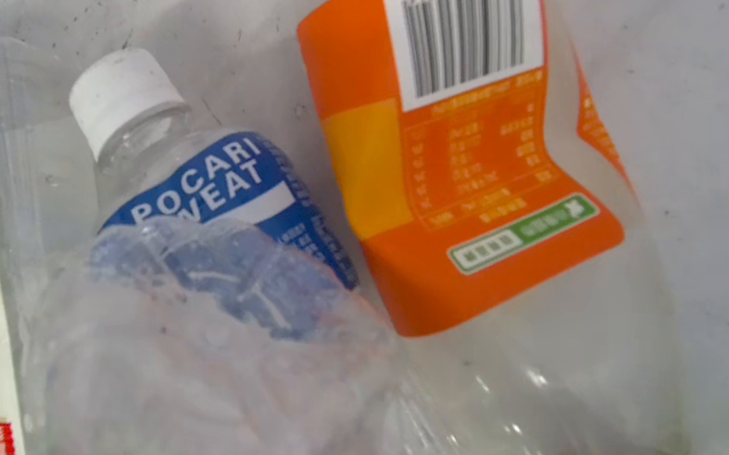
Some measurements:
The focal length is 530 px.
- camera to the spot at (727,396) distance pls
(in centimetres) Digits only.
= 17.0
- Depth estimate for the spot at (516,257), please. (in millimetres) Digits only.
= 125
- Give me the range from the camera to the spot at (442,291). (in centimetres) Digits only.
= 12.3
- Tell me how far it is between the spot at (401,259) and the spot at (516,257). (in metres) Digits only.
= 0.024
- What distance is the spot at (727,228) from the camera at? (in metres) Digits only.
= 0.169
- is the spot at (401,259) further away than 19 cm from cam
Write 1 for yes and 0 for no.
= 0
